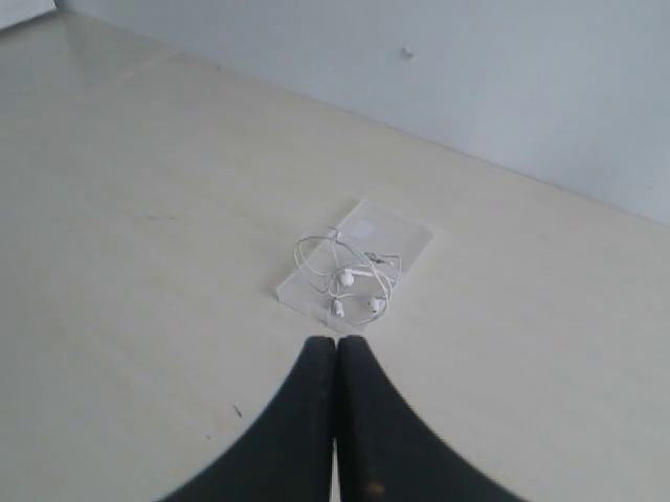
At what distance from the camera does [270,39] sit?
0.865 meters

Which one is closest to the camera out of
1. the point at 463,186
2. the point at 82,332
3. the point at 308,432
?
the point at 308,432

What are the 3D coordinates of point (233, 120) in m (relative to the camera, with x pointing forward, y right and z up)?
(0.850, -0.163, 0.180)

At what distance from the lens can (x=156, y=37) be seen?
1074mm

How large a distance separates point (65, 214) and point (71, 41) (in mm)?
586

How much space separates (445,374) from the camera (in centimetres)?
49.7

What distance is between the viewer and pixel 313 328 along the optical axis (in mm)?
543

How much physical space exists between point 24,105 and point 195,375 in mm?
678

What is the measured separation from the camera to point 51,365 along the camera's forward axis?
52.8 cm

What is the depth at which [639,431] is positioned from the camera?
45.0 cm

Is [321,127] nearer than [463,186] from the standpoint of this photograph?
No

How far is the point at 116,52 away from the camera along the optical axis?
1051 mm

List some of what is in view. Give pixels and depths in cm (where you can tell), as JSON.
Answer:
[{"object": "white earphone cable", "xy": [344, 276]}, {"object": "clear case", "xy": [403, 240]}, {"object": "table", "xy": [147, 314], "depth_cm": 56.9}]

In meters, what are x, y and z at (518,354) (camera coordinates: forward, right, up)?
(0.511, 0.183, -0.122)

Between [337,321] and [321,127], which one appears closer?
[337,321]

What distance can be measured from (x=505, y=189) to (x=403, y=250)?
18.2 cm

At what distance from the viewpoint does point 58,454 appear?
0.458 meters

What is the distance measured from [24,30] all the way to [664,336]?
1313 millimetres
